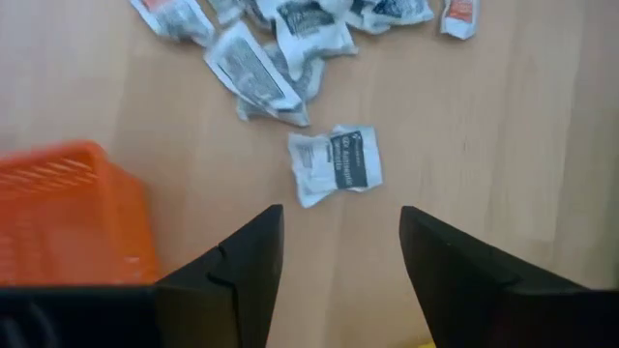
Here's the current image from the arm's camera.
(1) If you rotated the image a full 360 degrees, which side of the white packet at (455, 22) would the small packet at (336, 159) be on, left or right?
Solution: left
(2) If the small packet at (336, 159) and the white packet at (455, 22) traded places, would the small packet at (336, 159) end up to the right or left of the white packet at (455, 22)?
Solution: right
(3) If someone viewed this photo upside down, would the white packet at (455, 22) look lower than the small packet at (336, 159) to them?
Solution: yes
